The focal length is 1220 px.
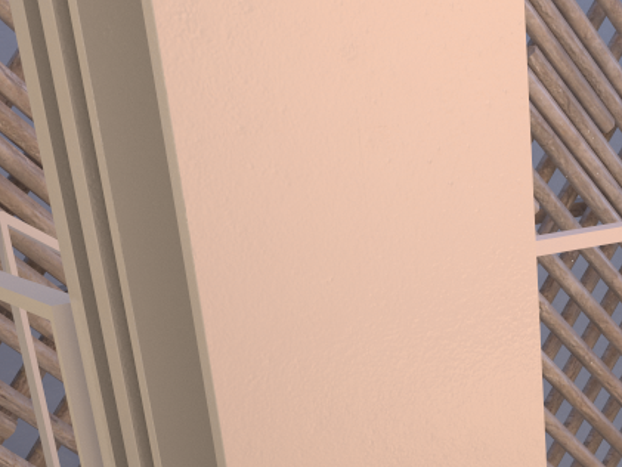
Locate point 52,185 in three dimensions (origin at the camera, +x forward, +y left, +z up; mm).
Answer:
(582, 112, 17)

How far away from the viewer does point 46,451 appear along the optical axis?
1.26 metres

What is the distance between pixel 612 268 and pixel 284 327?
2.10m

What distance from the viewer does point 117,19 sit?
52cm

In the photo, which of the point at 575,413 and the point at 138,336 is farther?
the point at 575,413

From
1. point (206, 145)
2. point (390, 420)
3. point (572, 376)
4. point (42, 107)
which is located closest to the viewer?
point (206, 145)

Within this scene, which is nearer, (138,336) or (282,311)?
(282,311)

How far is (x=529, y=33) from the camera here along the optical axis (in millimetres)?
2353

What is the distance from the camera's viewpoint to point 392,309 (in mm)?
490

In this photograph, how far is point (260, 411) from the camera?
0.47m

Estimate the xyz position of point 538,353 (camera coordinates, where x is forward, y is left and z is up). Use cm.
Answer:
(52, -10, -5)

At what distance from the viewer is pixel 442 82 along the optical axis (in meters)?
0.50

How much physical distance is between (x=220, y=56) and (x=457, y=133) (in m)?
0.10

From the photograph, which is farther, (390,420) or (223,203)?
(390,420)

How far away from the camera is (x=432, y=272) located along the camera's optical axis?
50 cm

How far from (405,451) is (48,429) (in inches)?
32.0

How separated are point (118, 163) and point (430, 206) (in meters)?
0.13

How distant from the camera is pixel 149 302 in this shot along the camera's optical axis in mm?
531

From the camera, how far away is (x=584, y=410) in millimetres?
2463

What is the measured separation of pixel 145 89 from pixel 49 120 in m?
0.06

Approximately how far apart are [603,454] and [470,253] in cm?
407

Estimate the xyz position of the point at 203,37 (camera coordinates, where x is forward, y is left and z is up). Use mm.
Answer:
(454, 34, 61)

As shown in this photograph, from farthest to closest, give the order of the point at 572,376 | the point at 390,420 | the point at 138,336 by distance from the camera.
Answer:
1. the point at 572,376
2. the point at 138,336
3. the point at 390,420
